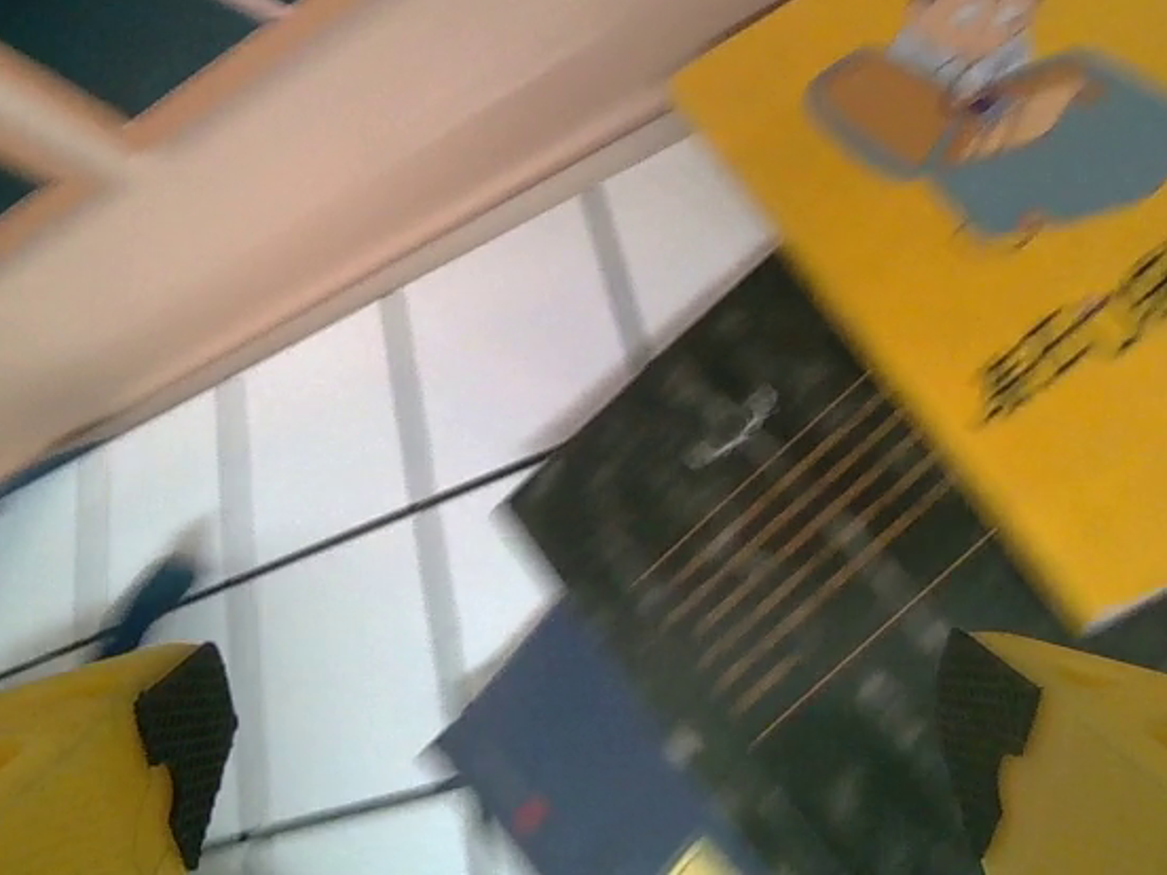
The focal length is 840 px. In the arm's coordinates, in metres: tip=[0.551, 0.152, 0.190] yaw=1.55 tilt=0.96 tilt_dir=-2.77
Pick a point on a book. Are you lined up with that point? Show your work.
Book: at (982, 125)
Going straight down, the gripper lands at: (861, 704)
Gap right in the image ≈ 0.058 m
Gap up in the image ≈ 0.157 m
Image right, in the arm's axes = (cos(yaw), sin(yaw)) = (cos(1.55), sin(1.55)) = (0.021, 1.000)
Image up, in the arm's axes = (-sin(yaw), cos(yaw)) = (-1.000, 0.021)
Move = gap right * image right + gap up * image up = 0.058 * (0.021, 1.000) + 0.157 * (-1.000, 0.021) = (-0.156, 0.061) m
Goal = tip + move = (0.551, 0.152) + (-0.156, 0.061) = (0.395, 0.213) m
Distance to move = sqrt((-0.156)^2 + 0.061^2) = 0.168 m
Lined up (within 0.02 m)? 0.168 >= 0.02, so no
